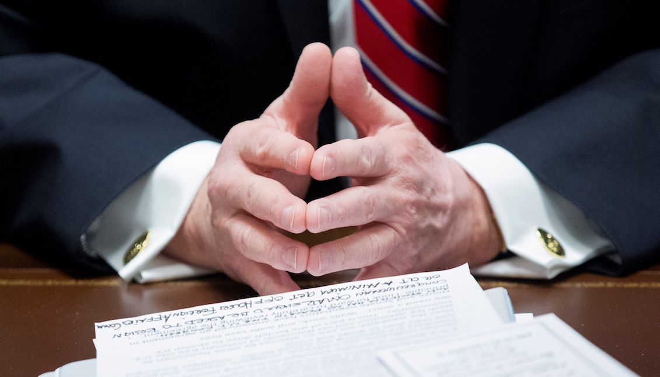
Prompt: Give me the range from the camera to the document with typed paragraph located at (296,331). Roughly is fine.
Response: In camera coordinates, the document with typed paragraph located at (296,331) has a depth of 49 cm.

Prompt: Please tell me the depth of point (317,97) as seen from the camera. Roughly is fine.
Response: The distance from the camera to point (317,97) is 60 cm.

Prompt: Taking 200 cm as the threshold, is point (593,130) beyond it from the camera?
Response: No.

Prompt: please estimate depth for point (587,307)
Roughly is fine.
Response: Seen from the camera, point (587,307) lies at a depth of 58 cm.

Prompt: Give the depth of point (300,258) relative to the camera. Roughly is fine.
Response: The range from the camera to point (300,258) is 54 cm.

